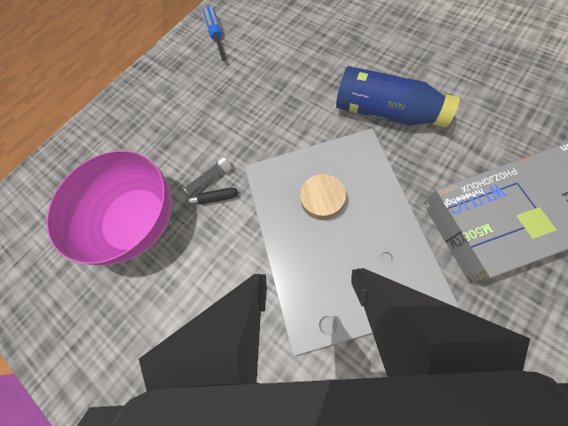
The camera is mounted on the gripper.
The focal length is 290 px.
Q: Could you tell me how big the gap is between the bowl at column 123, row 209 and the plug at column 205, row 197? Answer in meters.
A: 0.02
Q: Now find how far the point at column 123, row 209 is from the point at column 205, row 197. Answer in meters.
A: 0.09
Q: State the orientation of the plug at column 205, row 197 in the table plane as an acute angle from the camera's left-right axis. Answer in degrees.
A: 9
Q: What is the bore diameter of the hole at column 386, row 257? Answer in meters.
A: 0.01
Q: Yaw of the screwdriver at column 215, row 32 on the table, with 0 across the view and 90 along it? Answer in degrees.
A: 73
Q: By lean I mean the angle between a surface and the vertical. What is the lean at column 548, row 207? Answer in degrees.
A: 90
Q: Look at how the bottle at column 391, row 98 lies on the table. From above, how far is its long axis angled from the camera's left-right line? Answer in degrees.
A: 22
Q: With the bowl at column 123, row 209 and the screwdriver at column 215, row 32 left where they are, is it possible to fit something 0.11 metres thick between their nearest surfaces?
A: yes
